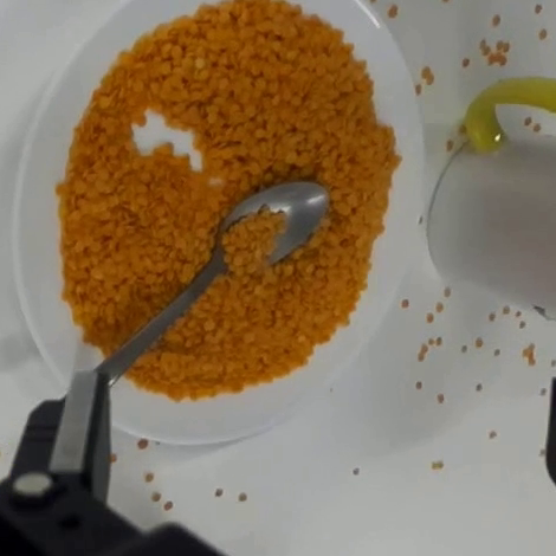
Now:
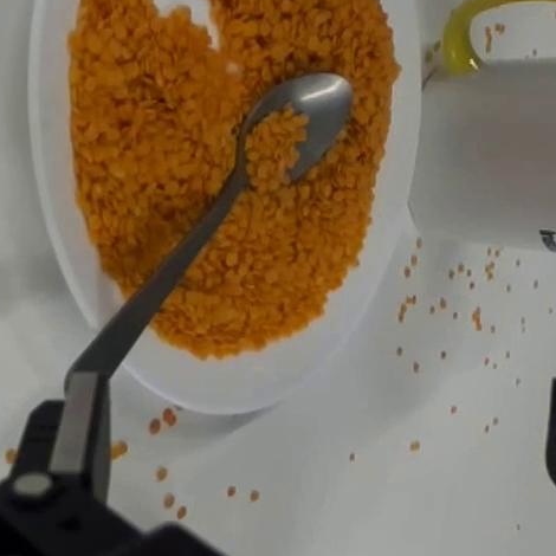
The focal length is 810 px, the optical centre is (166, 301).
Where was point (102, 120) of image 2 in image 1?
[87, 237]
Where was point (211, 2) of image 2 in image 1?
[193, 135]
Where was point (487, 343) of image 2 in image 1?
[546, 375]
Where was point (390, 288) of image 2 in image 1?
[401, 335]
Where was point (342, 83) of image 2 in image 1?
[318, 188]
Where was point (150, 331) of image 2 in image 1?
[127, 381]
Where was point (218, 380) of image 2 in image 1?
[190, 417]
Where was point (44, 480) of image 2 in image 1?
on the gripper
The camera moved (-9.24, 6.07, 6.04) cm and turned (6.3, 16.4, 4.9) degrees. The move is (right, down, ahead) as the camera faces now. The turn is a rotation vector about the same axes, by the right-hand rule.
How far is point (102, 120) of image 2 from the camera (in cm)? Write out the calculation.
Match in image 1: (87, 237)
Lens distortion: small
With the camera's turn undone = (87, 237) rotated by (-6.3, -16.4, -4.9) degrees = (-162, 343)
Parallax in x = -162 - 102 = -264 px
Pixels from centre = -162 - 166 = -328 px
Depth = (focal length * move right - pixels from centre * move ahead) / parallax = (810 * (-9.24) - (-328) * 6.04) / (-264) = (-7484.4 - (-1981.12)) / (-264) = -5503.28 / (-264) = 20.8 cm
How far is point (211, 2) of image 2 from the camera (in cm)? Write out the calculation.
Match in image 1: (193, 135)
Lens distortion: small
With the camera's turn undone = (193, 135) rotated by (-6.3, -16.4, -4.9) degrees = (-53, 231)
Parallax in x = -53 - 211 = -264 px
Pixels from centre = -53 - 166 = -219 px
Depth = (focal length * move right - pixels from centre * move ahead) / parallax = (810 * (-9.24) - (-219) * 6.04) / (-264) = (-7484.4 - (-1322.76)) / (-264) = -6161.64 / (-264) = 23.3 cm
